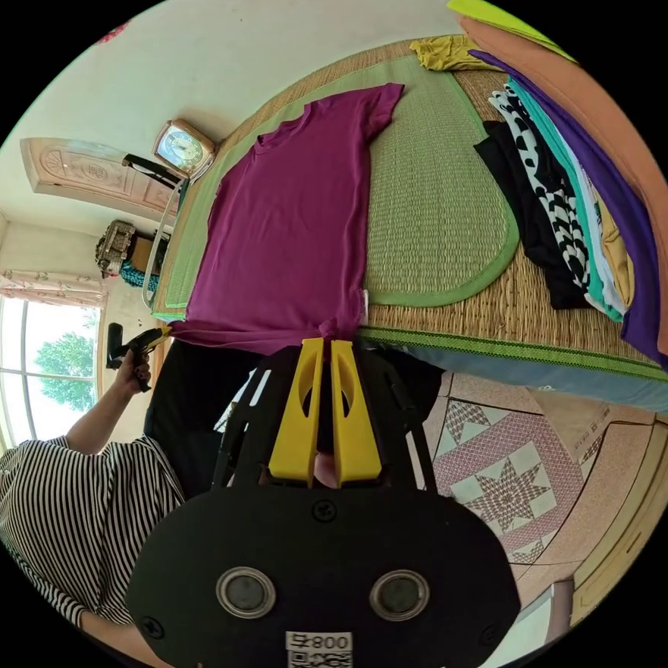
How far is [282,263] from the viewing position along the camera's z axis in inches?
12.22

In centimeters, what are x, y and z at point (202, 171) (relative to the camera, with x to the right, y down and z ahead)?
(-70.2, -89.8, 83.1)

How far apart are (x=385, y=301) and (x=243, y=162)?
0.68 metres

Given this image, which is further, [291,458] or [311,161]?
[311,161]

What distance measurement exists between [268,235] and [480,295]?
340 mm

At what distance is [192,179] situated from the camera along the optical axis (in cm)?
90.0

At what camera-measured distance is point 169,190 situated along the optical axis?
116.2cm

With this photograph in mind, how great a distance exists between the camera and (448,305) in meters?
0.17

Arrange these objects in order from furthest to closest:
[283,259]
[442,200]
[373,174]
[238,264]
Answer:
[238,264] → [283,259] → [373,174] → [442,200]

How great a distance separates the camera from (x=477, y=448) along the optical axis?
52.7 cm

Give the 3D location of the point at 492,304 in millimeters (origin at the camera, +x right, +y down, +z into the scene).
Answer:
(136, -27, 153)

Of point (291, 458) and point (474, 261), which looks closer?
point (291, 458)

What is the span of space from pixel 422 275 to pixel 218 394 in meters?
0.55

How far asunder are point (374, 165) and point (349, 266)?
0.16 meters

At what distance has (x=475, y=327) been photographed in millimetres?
158

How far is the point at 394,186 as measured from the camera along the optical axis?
22.0 centimetres

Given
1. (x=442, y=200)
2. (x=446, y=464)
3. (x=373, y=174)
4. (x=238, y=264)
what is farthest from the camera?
(x=446, y=464)

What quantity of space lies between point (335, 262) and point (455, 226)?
13.9 centimetres

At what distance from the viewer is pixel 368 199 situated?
23.9 cm

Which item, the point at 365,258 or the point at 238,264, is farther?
the point at 238,264

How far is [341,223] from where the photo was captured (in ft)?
0.83

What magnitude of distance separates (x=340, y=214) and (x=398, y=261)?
0.11m

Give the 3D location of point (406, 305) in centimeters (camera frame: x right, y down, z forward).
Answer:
(6.9, -2.8, 19.5)
